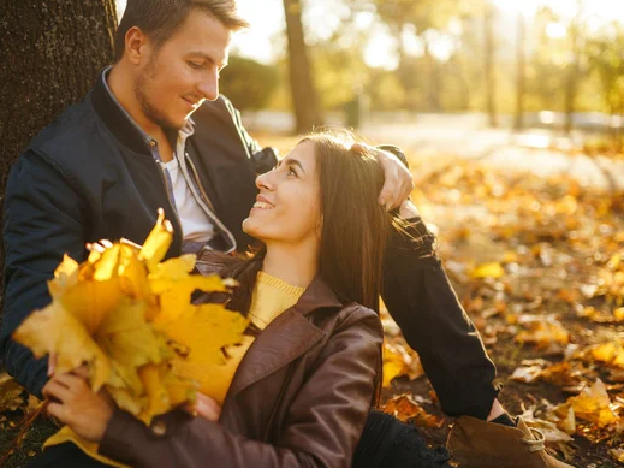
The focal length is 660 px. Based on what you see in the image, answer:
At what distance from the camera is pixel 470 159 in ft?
40.0

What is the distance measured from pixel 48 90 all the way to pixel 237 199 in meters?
0.90

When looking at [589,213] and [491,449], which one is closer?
[491,449]

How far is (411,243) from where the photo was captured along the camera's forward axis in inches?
100

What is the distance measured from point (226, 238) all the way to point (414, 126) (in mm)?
21815

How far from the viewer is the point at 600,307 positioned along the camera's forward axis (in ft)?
13.6

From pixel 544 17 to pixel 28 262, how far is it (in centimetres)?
1746

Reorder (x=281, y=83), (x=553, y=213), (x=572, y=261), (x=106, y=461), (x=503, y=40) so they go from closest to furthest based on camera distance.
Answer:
(x=106, y=461) < (x=572, y=261) < (x=553, y=213) < (x=281, y=83) < (x=503, y=40)

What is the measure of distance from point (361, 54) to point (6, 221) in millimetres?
22744

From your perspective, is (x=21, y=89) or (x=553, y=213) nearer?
(x=21, y=89)

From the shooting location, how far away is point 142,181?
251 cm

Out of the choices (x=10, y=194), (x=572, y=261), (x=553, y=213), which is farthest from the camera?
(x=553, y=213)

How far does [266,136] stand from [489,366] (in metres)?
13.7

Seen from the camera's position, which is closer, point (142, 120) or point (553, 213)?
point (142, 120)

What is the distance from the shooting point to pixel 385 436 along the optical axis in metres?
2.12

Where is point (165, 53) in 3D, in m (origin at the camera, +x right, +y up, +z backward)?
(-0.59, 0.72, -2.64)

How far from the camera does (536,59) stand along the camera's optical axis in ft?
118

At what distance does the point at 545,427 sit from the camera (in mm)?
2749

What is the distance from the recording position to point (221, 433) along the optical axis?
165 centimetres

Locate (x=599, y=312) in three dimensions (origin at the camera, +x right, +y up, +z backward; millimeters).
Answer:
(1754, -477, -4051)

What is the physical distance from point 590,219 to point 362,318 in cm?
536

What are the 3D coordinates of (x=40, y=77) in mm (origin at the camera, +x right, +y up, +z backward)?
(-1102, 634, -2678)

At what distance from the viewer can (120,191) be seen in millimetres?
2390
